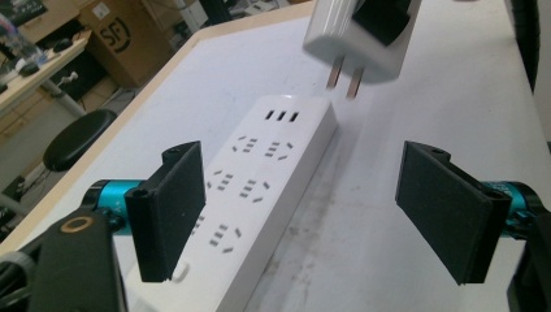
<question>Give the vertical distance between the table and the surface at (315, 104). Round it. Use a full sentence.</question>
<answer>Relative to the table, the height of the surface at (315, 104) is 3 cm.</answer>
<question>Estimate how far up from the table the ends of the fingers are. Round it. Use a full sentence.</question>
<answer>The fingertips are 11 cm off the table.</answer>
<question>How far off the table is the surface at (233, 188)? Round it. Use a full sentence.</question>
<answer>The surface at (233, 188) is 3 cm above the table.</answer>
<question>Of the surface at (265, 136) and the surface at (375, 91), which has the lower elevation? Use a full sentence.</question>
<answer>The one that's lower is the surface at (375, 91).</answer>
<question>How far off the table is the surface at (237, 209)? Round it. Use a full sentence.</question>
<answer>Measured up from the table, the surface at (237, 209) is at 3 cm.</answer>
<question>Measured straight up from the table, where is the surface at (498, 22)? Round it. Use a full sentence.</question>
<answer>The surface at (498, 22) is 0 cm above the table.</answer>
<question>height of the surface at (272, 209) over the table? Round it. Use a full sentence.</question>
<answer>Relative to the table, the height of the surface at (272, 209) is 3 cm.</answer>
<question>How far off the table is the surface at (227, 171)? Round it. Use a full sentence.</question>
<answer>Measured up from the table, the surface at (227, 171) is at 3 cm.</answer>
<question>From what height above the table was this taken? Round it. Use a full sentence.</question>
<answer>The lens's height over the table is 19 cm.</answer>
